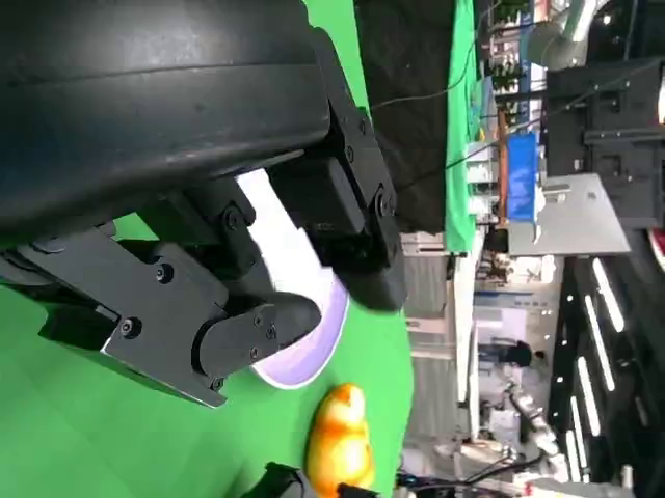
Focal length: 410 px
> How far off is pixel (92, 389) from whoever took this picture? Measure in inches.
Approx. 6.8 inches
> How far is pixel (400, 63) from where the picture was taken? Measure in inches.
Approx. 36.2 inches
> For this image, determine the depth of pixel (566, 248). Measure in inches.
Approx. 51.2 inches
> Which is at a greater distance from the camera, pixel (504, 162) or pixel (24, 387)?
Pixel (504, 162)
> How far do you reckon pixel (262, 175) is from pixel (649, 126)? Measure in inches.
Approx. 95.7 inches
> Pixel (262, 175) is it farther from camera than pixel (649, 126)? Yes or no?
No
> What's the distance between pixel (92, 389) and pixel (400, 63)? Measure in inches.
Approx. 36.3 inches
